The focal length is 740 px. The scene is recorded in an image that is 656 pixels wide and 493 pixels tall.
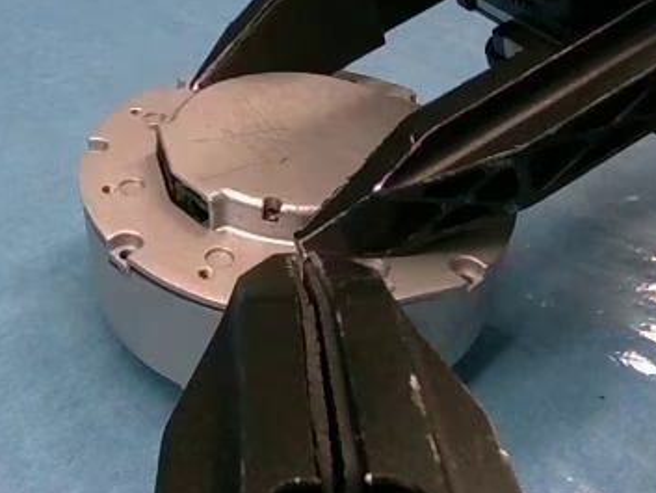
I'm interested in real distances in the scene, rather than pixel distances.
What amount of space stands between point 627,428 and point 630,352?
2.4 cm

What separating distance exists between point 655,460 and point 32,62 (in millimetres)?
227

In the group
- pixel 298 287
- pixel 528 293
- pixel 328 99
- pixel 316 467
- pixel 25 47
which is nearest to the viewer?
pixel 316 467

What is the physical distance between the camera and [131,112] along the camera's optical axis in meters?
0.164

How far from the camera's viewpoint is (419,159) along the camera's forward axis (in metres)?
0.124

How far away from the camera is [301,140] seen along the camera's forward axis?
148mm

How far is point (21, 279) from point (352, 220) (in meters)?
0.092

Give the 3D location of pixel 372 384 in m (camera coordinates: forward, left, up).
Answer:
(0.072, -0.004, -0.013)

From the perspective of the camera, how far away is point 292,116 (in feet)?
0.503

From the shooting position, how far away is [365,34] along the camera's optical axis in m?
0.178

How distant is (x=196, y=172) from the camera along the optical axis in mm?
139

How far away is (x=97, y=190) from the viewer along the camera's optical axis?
0.143m

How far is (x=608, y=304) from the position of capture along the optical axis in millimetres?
196

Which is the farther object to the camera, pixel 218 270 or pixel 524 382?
pixel 524 382

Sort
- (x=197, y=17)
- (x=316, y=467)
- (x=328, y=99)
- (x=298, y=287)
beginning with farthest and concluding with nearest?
1. (x=197, y=17)
2. (x=328, y=99)
3. (x=298, y=287)
4. (x=316, y=467)

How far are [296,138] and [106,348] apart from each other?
63 millimetres

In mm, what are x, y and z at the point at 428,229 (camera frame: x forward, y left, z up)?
(130, -17, 3)

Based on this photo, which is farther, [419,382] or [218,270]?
[218,270]

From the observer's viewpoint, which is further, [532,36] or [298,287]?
[532,36]

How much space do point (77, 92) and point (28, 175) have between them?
0.051 metres

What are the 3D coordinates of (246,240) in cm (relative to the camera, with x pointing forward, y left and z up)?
(13.5, 1.5, 0.1)

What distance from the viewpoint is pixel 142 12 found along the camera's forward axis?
11.86 inches

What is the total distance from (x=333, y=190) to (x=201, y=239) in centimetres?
2.6
